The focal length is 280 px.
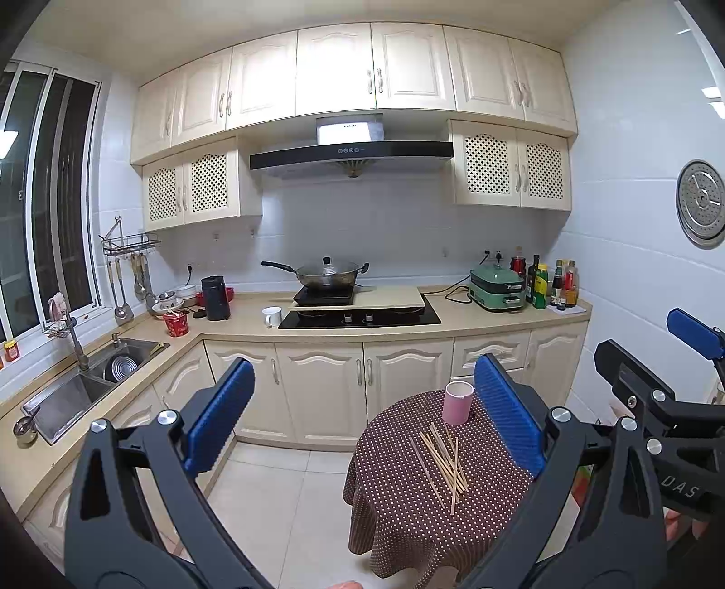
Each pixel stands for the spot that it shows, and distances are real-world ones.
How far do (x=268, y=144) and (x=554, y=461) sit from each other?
5.716ft

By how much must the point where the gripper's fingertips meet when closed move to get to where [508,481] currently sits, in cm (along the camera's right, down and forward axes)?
(33.5, 43.2, 32.4)

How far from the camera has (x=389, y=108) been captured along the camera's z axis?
1076 mm

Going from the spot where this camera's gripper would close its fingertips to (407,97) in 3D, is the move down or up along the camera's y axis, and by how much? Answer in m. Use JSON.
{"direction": "up", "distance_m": 0.859}

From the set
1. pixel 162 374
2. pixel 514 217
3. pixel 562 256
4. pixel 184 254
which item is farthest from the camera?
pixel 184 254

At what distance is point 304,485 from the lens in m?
1.124

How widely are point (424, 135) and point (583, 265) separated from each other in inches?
45.49

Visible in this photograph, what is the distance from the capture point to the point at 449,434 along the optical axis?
66.1 cm

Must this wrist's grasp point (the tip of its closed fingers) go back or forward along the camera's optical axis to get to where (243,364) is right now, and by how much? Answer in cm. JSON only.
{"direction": "back", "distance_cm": 2.3}

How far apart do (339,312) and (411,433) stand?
0.776 meters

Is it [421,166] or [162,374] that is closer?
[162,374]

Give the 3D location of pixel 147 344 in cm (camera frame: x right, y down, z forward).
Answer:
(-102.2, 30.4, 100.5)

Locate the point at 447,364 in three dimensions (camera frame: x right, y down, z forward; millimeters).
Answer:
(382, 389, 1200)

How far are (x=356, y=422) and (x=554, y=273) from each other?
1.324 meters

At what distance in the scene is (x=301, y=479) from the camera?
3.815ft

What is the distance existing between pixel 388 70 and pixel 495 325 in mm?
1276

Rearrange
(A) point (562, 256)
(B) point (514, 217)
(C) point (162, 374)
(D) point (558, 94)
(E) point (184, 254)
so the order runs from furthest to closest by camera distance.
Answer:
(E) point (184, 254) > (B) point (514, 217) > (A) point (562, 256) > (D) point (558, 94) > (C) point (162, 374)

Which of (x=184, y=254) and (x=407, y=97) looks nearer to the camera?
(x=407, y=97)

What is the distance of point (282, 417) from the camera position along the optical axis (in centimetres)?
130.5

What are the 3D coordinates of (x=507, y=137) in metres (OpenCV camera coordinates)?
(0.745, -0.738, 1.180)

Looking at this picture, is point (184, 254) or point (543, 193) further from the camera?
point (184, 254)

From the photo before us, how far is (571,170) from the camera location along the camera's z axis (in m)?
1.181

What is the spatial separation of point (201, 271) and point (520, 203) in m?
2.048

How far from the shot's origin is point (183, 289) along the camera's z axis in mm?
1596

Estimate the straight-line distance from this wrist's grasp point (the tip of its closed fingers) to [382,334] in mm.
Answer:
1051

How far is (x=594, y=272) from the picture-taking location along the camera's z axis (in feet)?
3.594

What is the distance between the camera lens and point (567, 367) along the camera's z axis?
1.200 m
